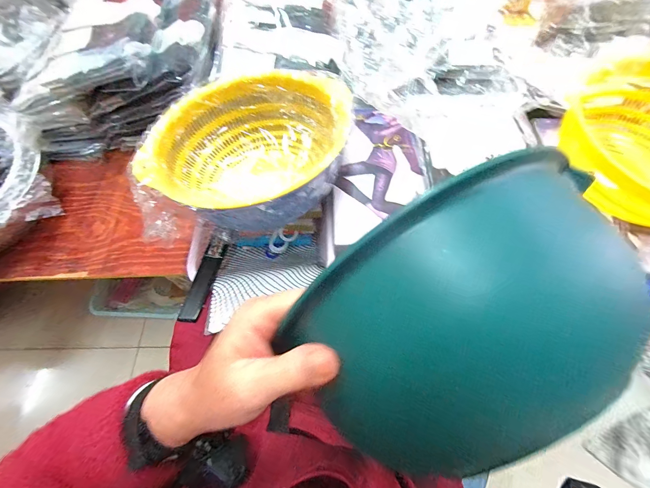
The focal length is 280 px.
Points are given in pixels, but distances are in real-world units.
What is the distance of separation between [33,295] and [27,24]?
83.7 cm

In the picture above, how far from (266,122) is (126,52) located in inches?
9.99

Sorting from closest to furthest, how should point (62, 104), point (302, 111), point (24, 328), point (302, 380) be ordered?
point (302, 380)
point (302, 111)
point (62, 104)
point (24, 328)

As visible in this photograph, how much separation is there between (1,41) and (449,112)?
3.766 ft

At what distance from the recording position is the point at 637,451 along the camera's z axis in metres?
0.204

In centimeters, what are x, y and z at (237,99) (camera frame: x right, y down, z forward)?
(-15.2, -25.0, 49.0)

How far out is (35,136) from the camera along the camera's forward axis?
1.664ft

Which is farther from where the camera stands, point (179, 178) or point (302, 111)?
point (302, 111)

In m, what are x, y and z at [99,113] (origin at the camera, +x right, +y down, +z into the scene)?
(-0.431, -0.249, 0.542)

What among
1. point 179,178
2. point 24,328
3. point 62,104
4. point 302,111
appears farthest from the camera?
point 24,328

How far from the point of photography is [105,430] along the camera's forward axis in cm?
21.4

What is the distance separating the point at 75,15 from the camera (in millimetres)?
599

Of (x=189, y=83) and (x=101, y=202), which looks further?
(x=101, y=202)

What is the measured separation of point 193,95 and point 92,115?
25.8cm

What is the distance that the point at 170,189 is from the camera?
36.6 centimetres

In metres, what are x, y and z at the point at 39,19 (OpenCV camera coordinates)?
(-0.694, -0.547, 0.689)

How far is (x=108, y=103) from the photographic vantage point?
53.6cm

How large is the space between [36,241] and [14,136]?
19.1 cm

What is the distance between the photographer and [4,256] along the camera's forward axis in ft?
1.762

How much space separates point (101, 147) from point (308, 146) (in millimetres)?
463

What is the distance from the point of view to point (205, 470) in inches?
8.30

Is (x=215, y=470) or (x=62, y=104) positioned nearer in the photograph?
(x=215, y=470)

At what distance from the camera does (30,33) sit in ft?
2.249
